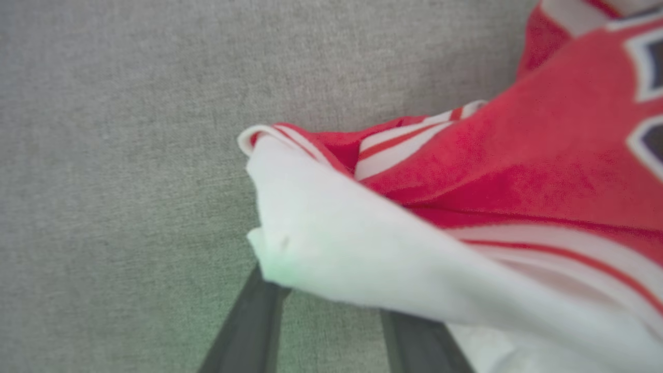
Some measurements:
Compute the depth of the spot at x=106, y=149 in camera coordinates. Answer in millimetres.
102
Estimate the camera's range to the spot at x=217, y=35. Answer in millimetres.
103
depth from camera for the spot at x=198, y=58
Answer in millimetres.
103
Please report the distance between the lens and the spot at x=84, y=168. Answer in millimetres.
103
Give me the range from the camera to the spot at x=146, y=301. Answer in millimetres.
101
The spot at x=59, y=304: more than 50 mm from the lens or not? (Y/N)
Y
